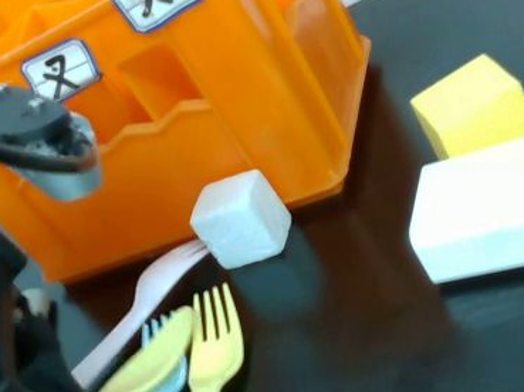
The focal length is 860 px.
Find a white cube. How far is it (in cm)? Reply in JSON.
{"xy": [239, 216], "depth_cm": 40.9}
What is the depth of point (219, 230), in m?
0.416
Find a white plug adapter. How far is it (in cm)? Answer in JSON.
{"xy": [494, 208], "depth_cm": 31.9}
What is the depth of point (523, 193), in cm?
31.6
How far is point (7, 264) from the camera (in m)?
0.337
